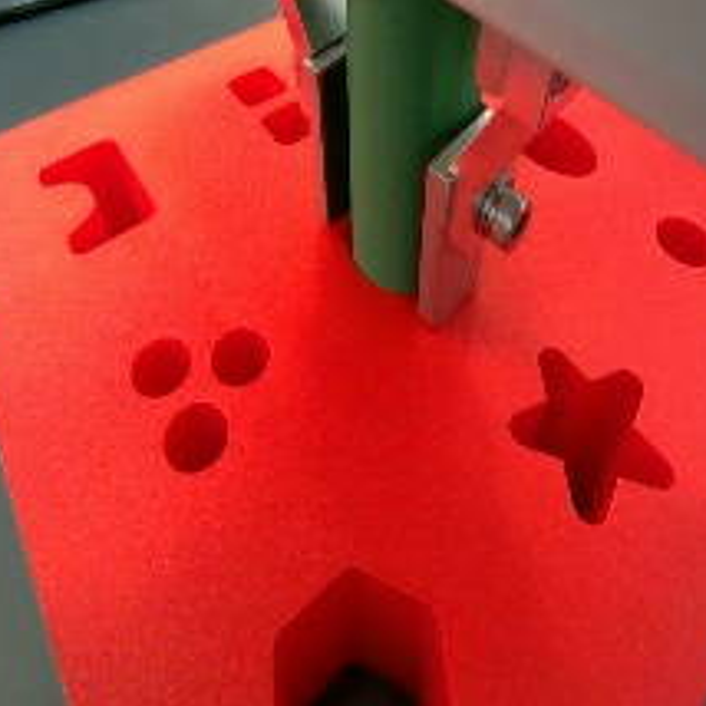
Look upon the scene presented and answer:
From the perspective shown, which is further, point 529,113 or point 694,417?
point 694,417

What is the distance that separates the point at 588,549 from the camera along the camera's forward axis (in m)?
0.108

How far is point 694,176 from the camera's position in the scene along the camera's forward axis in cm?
17.2

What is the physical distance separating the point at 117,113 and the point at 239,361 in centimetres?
10.0

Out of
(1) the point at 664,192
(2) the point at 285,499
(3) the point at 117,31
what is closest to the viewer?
(2) the point at 285,499

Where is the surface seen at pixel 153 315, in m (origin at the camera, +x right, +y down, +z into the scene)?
(-0.054, -0.008, 0.141)

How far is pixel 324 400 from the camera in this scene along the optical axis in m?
0.127

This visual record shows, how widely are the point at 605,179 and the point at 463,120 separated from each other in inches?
3.12

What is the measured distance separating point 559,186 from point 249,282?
0.104m

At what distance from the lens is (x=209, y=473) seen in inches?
4.63

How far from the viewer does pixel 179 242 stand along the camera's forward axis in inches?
6.11

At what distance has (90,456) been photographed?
0.120 m

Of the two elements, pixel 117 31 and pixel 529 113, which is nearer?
pixel 529 113

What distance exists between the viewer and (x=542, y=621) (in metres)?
0.101

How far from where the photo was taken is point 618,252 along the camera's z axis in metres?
0.152

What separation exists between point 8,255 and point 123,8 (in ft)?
0.790

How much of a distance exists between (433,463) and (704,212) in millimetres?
118

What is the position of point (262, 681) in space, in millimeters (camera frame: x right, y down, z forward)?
(-17, 46, 97)

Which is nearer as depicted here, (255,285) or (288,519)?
(288,519)

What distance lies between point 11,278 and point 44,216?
0.021 m

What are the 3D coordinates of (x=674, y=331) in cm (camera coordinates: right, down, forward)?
(8.8, -0.4, 13.7)

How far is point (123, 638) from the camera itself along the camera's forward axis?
0.100 meters

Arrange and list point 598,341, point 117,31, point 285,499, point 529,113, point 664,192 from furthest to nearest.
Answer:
point 117,31 > point 664,192 > point 598,341 > point 285,499 > point 529,113
